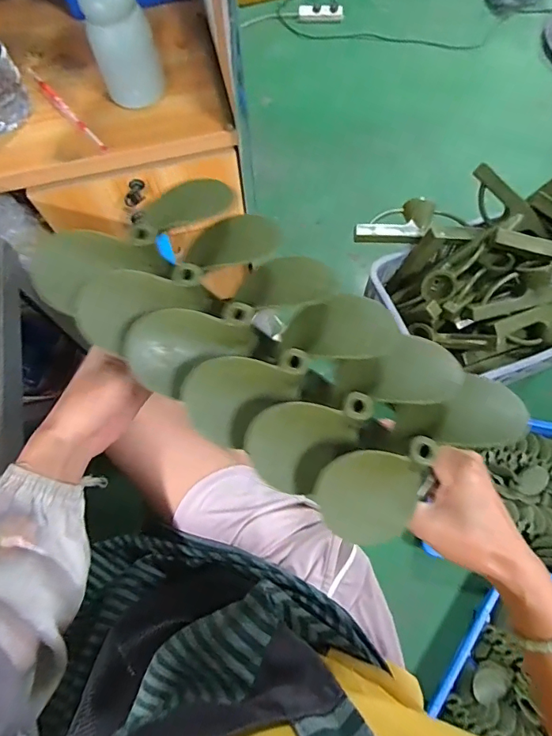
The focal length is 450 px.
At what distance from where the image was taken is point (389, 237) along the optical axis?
1.075 meters

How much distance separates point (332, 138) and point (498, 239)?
1039 mm

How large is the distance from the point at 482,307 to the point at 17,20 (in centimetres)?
102.3

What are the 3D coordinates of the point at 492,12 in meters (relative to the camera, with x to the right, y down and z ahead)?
(0.863, -1.419, 1.801)

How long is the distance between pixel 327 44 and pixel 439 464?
6.755 feet

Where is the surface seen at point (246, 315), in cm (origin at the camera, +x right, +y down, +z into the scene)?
(-2.1, -3.7, 32.0)

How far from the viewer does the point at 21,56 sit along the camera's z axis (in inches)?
26.48

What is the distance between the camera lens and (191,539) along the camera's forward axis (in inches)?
22.47

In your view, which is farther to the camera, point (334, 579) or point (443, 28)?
point (443, 28)

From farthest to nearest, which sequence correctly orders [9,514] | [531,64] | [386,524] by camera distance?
[531,64]
[9,514]
[386,524]

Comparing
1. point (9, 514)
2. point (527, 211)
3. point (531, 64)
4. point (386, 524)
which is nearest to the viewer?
point (386, 524)

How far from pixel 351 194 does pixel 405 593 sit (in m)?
1.240

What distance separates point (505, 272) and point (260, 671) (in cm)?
99.2

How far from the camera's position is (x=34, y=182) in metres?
0.618

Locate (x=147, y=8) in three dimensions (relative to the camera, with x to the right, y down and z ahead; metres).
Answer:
(-0.196, -0.548, 0.689)

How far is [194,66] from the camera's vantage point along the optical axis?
26.88 inches

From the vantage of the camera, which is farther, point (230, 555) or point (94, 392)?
point (230, 555)

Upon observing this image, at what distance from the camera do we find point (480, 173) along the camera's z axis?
1018mm

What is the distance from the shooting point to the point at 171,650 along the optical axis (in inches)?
15.90

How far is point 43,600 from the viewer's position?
0.342 m

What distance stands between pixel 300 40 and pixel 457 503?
2084 mm

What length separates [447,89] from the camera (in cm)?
180.8

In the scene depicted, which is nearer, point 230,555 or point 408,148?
point 230,555
